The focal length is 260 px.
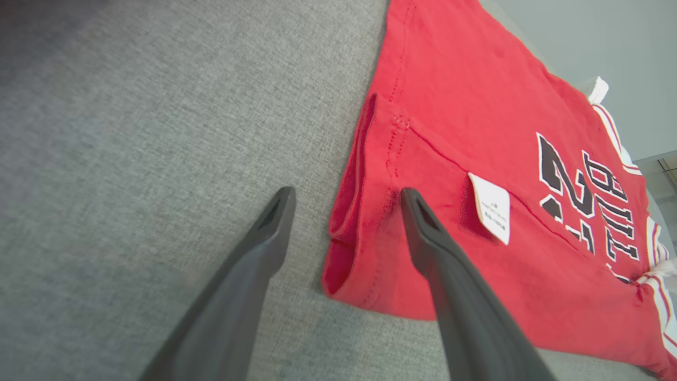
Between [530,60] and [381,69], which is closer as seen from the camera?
[381,69]

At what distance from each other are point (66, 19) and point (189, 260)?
90 mm

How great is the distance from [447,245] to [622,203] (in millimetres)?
279

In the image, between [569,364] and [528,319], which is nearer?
[528,319]

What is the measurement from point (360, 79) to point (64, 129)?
11.3cm

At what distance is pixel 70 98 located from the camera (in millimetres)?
77

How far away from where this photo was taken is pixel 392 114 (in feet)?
0.391

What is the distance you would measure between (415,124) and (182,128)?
0.098m

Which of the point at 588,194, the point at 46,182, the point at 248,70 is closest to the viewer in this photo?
the point at 46,182

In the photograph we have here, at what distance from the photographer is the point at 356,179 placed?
0.107m

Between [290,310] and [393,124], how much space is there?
8.8cm

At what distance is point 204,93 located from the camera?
94 mm

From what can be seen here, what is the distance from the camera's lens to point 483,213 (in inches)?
4.67

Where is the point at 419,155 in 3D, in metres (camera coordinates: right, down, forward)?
(0.038, -0.017, 0.123)

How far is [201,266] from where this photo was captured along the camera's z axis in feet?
0.286

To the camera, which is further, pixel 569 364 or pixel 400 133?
pixel 569 364

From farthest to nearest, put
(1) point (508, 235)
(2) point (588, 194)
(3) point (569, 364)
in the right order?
(2) point (588, 194) → (3) point (569, 364) → (1) point (508, 235)

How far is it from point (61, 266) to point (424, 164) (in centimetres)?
13.7

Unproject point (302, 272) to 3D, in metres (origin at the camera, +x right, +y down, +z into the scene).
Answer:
(-0.014, 0.031, 0.100)

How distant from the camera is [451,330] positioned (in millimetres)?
66

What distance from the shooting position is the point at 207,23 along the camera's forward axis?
0.323 ft

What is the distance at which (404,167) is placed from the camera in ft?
0.393

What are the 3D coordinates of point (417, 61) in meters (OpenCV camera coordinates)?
(0.044, -0.072, 0.142)
